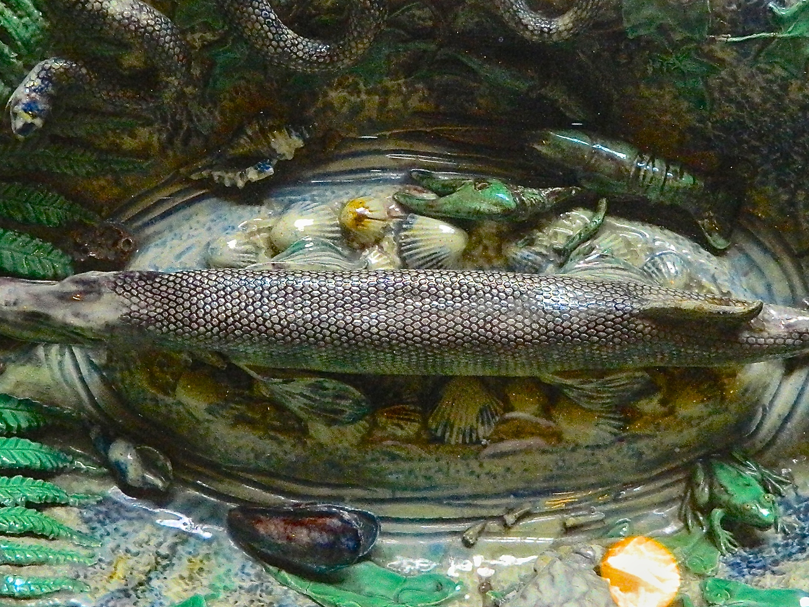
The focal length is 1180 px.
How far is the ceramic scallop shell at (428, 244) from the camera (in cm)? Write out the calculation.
Opposite edges: (397, 240), (468, 240)
Actual span ~ 2.9 cm
Apparent span = 468 - 397 = 71 px
Depth = focal length * actual span / apparent span = 1180 * 2.9 / 71 = 48.2 cm
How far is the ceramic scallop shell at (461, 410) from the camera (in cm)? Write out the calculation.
Opposite edges: (431, 411), (503, 411)
Actual span ~ 3.1 cm
Apparent span = 503 - 431 = 72 px
Depth = focal length * actual span / apparent span = 1180 * 3.1 / 72 = 50.8 cm
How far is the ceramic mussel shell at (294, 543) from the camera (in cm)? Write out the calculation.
Opposite edges: (229, 531), (379, 531)
Actual span ~ 5.8 cm
Apparent span = 379 - 229 = 150 px
Depth = focal length * actual span / apparent span = 1180 * 5.8 / 150 = 45.6 cm
